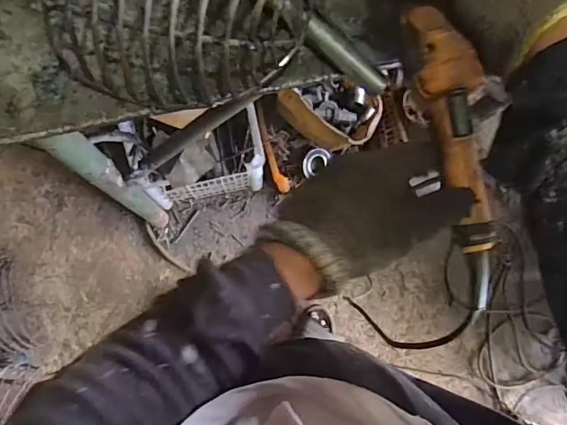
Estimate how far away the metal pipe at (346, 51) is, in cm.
42.7
